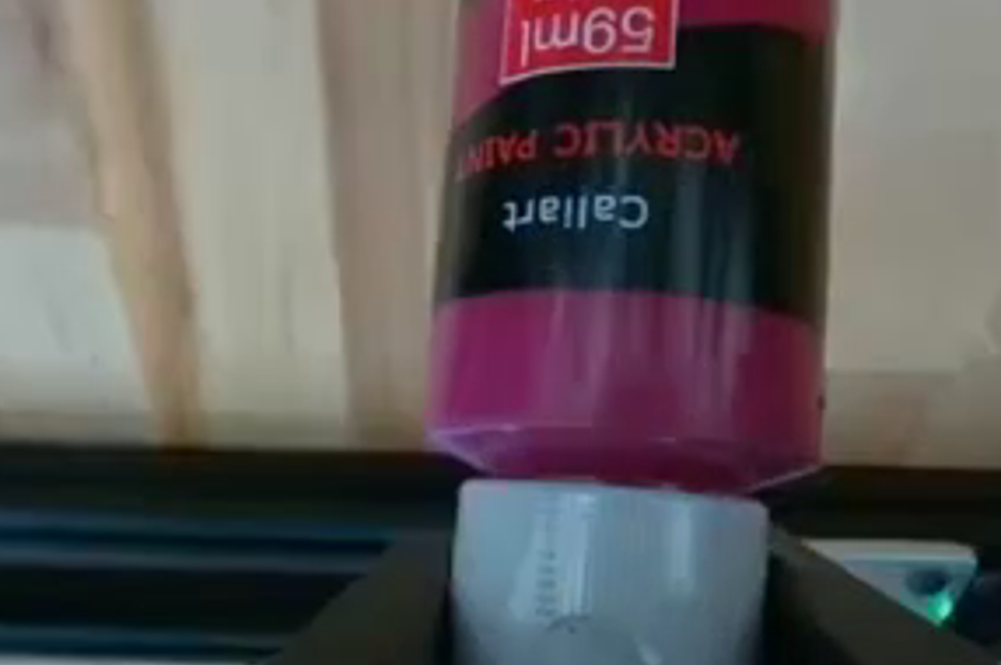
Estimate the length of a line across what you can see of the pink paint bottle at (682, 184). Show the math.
Physical span ≈ 3.1 cm
Edges: (448, 176), (826, 189)
Span in the image = sqrt((826 - 448)^2 + (189 - 176)^2) = 378 px
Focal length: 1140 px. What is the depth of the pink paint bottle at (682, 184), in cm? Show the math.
Depth = focal length * physical span / span in the image = 1140 * 3.1 / 378 = 9.3 cm
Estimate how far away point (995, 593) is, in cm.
26.6
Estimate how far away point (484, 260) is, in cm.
9.1
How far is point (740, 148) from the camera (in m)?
0.087
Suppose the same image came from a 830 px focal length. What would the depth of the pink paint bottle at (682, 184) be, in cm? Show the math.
Depth = focal length * physical span / span in the image = 830 * 3.1 / 378 = 6.8 cm
